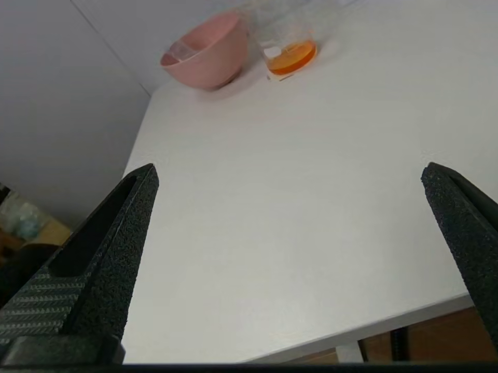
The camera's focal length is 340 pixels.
(1) The pink bowl — depth, in centimetres? Round it. Number only.
Solution: 50
(2) How broad is the little yellow liquid, in centimetres? Round it. Number only.
Solution: 4
(3) Find the distance between the pink bowl at (208, 70) and the little yellow liquid at (298, 53). In centimetres, please. Round it. Number only.
Solution: 14
(4) Tell me how long the little yellow liquid is, end to end. In centimetres, please. Round it. Number only.
Solution: 7
